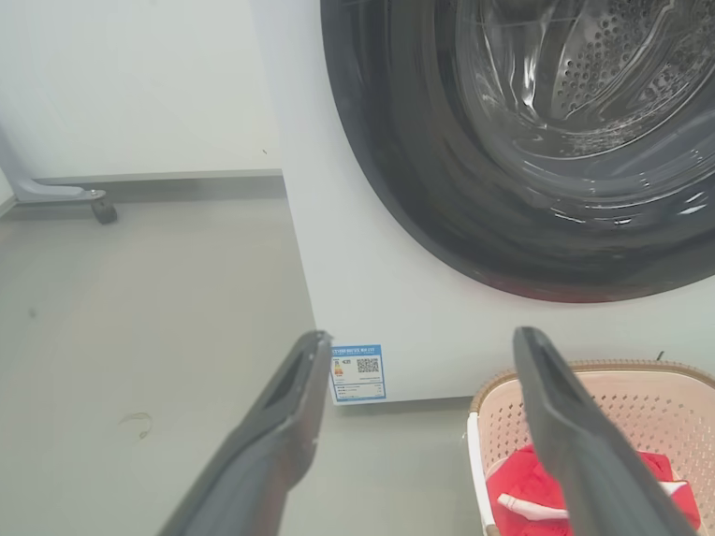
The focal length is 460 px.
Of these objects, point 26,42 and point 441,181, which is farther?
point 26,42

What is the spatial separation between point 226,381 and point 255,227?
463mm

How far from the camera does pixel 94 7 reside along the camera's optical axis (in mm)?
974

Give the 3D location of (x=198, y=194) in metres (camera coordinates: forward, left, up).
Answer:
(1.242, 0.386, 0.181)

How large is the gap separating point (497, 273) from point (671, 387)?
24.7cm

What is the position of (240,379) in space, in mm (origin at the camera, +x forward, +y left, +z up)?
(715, 172, -169)

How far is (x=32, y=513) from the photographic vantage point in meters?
0.574

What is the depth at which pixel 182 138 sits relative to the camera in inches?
44.70

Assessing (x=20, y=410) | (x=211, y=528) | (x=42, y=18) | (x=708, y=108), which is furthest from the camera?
(x=42, y=18)

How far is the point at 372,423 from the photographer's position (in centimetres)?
61.3

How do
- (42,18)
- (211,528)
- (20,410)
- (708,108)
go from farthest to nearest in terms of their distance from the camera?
(42,18), (20,410), (708,108), (211,528)

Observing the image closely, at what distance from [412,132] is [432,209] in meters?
0.070

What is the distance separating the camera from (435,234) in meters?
0.423

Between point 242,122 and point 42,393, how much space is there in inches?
25.82

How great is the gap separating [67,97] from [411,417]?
100.5 centimetres

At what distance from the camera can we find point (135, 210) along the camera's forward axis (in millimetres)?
1229

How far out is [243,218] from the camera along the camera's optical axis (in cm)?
114.2

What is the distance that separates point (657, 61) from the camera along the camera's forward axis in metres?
0.374

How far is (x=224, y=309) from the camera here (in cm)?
86.3

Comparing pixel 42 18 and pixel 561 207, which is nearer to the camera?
pixel 561 207

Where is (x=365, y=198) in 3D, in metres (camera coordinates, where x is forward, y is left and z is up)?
(0.431, -0.009, 0.063)

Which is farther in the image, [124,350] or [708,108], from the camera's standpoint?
[124,350]

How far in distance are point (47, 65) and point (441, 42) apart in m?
1.018
